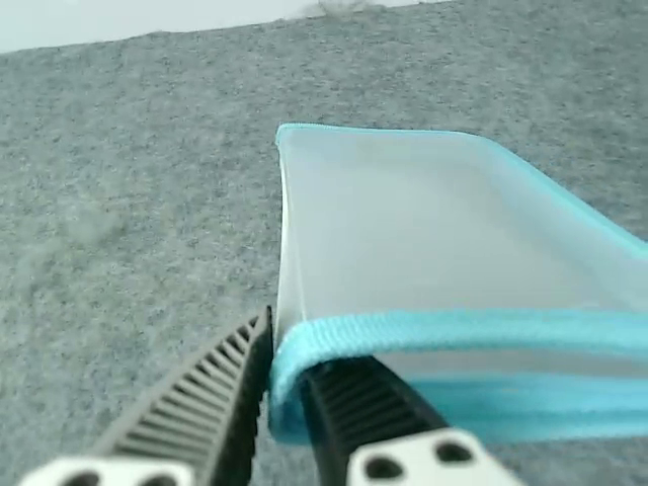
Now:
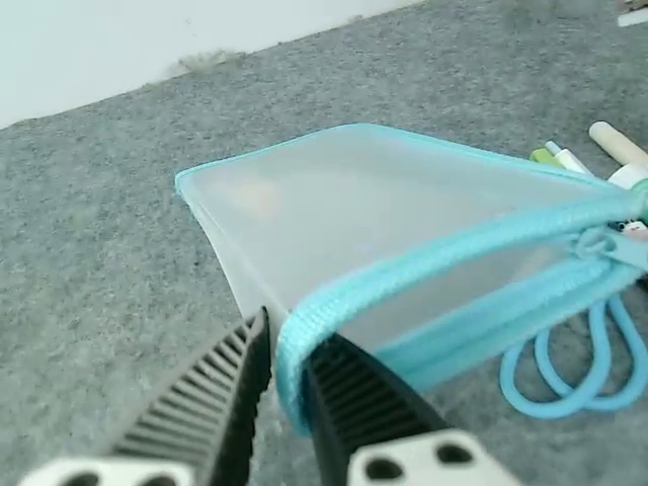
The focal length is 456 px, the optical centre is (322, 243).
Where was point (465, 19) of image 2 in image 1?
[627, 17]
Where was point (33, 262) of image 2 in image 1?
[159, 175]
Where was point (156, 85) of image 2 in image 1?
[290, 23]
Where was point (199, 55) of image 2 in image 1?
[340, 1]
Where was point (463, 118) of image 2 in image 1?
[606, 127]
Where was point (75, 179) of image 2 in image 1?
[203, 103]
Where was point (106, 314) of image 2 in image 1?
[223, 241]
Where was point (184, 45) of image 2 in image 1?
out of view
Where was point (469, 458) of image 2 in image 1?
on the gripper
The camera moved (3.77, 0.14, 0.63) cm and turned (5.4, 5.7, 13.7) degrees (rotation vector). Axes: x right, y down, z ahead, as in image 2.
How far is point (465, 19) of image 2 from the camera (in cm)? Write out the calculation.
Match in image 1: (627, 17)
Lens distortion: small
With the camera's turn undone = (627, 17) rotated by (-5.4, -5.7, -13.7) degrees = (504, 24)
Parallax in x = 504 - 465 = 39 px
Pixels from centre = 504 - 322 = 182 px
Depth = (focal length * move right - pixels from centre * move ahead) / parallax = (456 * 3.77 - 182 * 0.63) / 39 = (1719.12 - 114.66) / 39 = 1604.46 / 39 = 41.1 cm
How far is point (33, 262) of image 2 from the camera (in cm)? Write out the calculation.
Match in image 1: (159, 175)
Lens distortion: small
With the camera's turn undone = (159, 175) rotated by (-5.4, -5.7, -13.7) degrees = (100, 264)
Parallax in x = 100 - 33 = 67 px
Pixels from centre = 100 - 322 = -222 px
Depth = (focal length * move right - pixels from centre * move ahead) / parallax = (456 * 3.77 - (-222) * 0.63) / 67 = (1719.12 - (-139.86)) / 67 = 1858.98 / 67 = 27.7 cm
